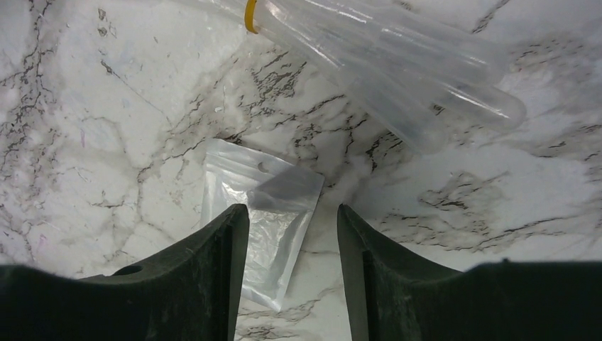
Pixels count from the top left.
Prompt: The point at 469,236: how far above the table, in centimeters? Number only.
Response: 0.0

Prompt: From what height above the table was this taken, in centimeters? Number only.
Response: 12.6

